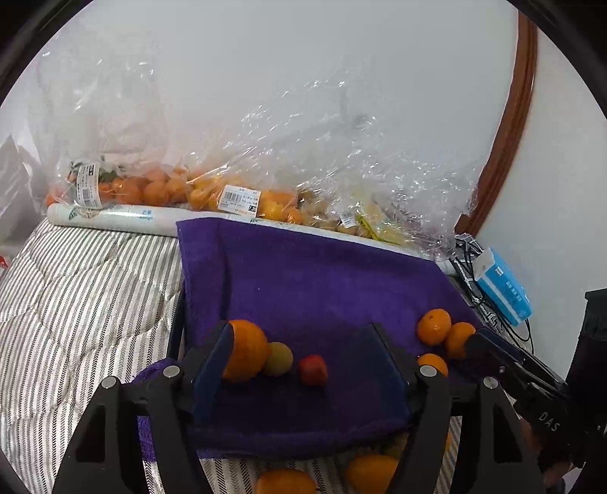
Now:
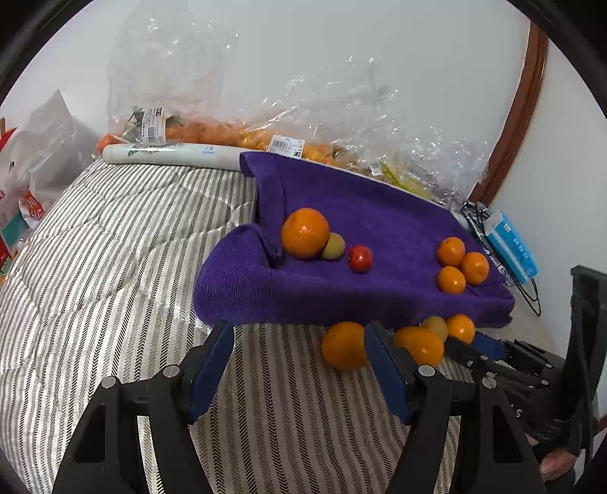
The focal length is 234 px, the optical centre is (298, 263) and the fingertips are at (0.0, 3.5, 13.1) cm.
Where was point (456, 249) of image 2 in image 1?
[440, 325]
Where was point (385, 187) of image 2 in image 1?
[358, 247]
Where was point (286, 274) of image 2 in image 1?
[212, 432]
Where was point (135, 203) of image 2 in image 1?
[70, 287]
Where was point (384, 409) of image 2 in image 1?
out of view
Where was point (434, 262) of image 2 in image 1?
[415, 341]
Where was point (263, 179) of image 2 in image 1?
[194, 267]
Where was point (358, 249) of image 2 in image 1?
[310, 362]
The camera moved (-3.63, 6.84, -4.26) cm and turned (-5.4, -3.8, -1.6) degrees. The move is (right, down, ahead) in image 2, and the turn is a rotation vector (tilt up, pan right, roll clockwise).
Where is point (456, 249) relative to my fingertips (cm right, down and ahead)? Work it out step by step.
In image 1: (440, 325)
Lens distortion: too large to triangulate
Depth by eye: about 24.2 cm
Right of the camera: about 19.6 cm
Down from the camera: about -1.7 cm
From the fingertips = (right, down, depth) - fingertips = (19.6, -1.7, 24.2) - (0.0, 3.5, 13.1) = (19.6, -5.2, 11.1) cm
Between the fingers? no
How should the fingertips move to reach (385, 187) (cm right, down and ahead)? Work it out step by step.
In image 1: (358, 247)
Lens distortion: too large to triangulate
Depth by eye: about 31.6 cm
Right of the camera: about 12.9 cm
Down from the camera: about -11.2 cm
From the fingertips = (right, down, depth) - fingertips = (12.9, -11.2, 31.6) - (0.0, 3.5, 13.1) = (12.9, -14.7, 18.5) cm
Between the fingers? no
